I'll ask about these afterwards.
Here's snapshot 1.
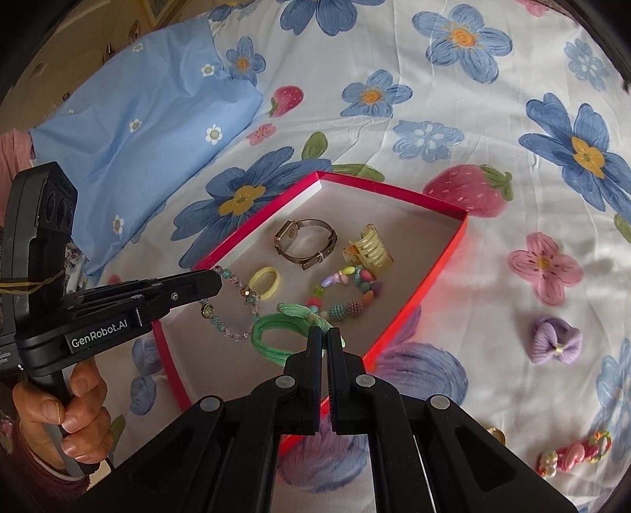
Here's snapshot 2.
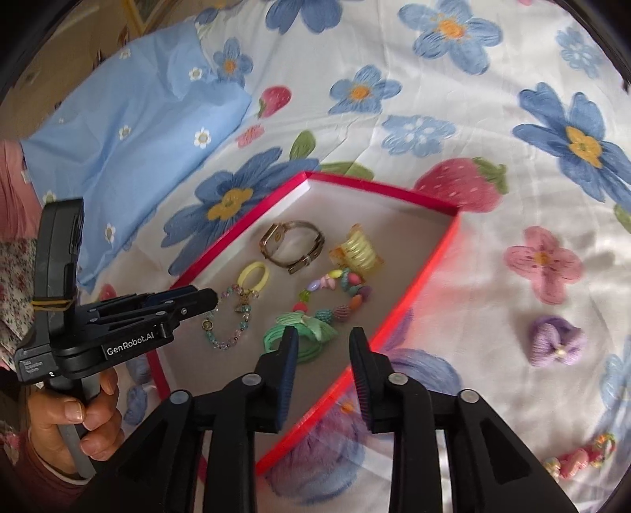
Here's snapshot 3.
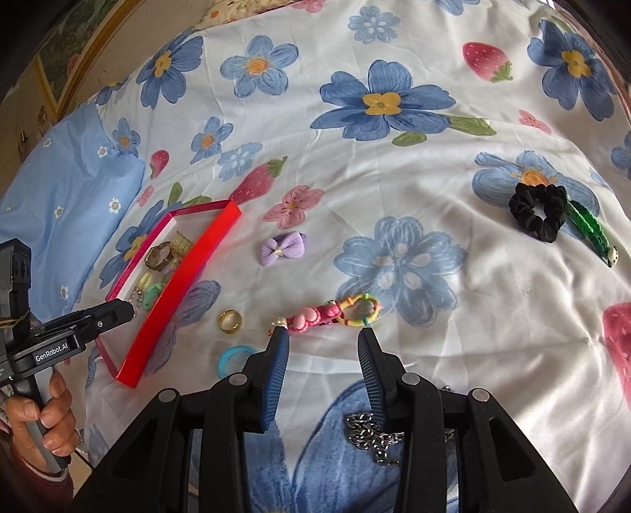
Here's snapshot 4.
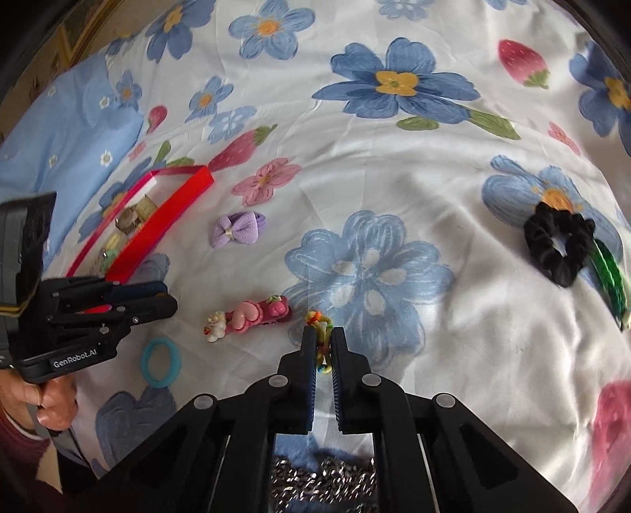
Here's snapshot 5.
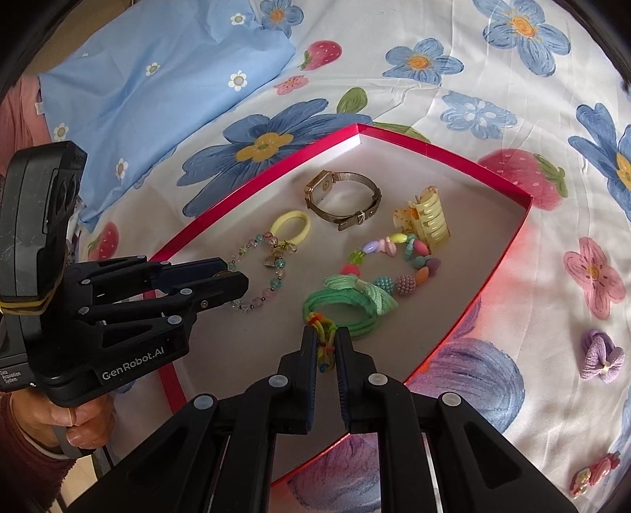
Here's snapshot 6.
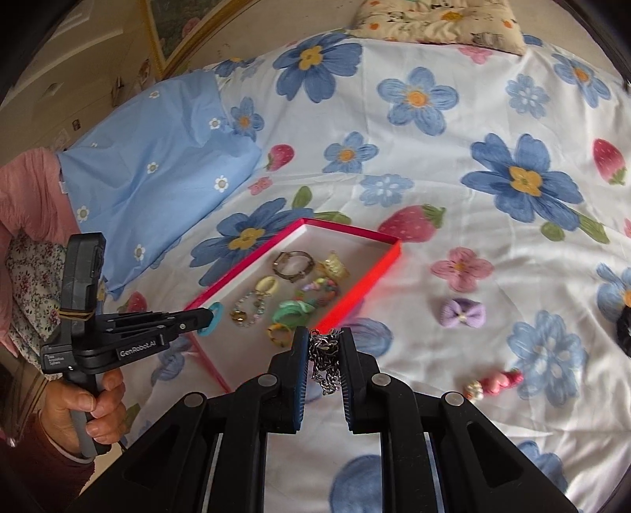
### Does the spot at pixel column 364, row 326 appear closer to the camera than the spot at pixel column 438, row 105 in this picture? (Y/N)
Y

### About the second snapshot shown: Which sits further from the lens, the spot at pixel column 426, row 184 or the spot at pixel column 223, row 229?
the spot at pixel column 223, row 229

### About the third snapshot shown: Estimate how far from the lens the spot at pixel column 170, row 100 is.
44.8 cm

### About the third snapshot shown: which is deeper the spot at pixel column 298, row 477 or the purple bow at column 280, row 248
the purple bow at column 280, row 248

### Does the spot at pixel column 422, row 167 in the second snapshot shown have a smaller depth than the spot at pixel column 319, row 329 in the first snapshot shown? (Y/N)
N

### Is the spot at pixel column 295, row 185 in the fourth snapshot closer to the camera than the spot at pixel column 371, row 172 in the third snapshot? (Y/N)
Y

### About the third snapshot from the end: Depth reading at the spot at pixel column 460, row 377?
10.1 cm

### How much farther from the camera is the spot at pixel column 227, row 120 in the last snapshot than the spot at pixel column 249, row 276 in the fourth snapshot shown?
57.0 cm

